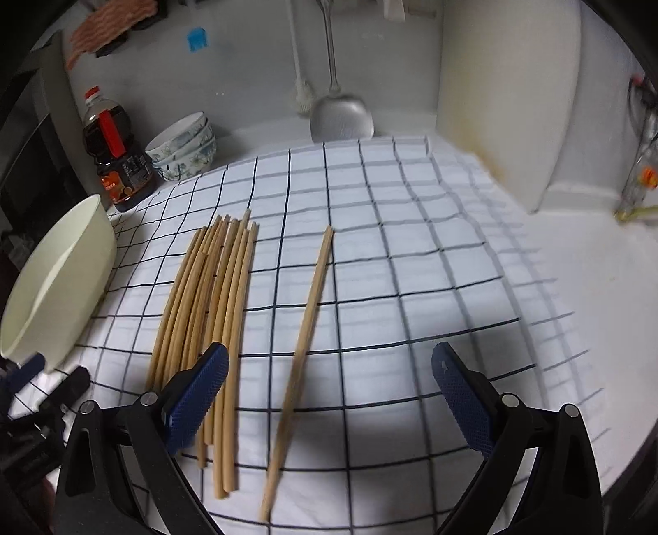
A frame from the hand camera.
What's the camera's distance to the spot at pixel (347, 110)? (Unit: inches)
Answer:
12.0 inches
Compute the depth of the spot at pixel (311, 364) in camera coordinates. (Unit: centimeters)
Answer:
15.9 centimeters
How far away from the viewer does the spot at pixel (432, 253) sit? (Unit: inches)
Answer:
8.0 inches
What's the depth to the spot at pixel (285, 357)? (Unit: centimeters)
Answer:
16.4 centimeters
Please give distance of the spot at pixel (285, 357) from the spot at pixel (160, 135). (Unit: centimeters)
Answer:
43.5 centimeters
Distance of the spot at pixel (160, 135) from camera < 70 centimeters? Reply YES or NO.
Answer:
YES
